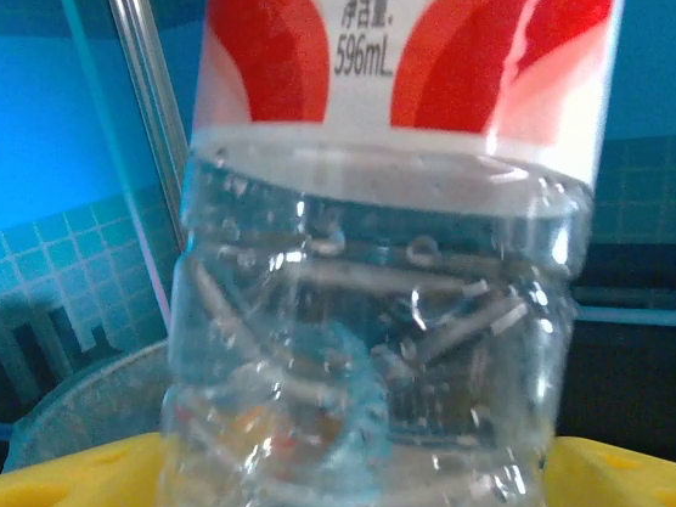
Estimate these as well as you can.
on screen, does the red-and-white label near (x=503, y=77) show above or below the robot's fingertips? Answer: The red-and-white label near (x=503, y=77) appears above the robot's fingertips in the image.
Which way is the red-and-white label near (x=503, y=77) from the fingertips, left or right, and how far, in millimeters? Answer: Close to 16 millimeters to the right.
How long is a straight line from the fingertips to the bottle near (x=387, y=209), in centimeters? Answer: It's 5.5 centimeters.
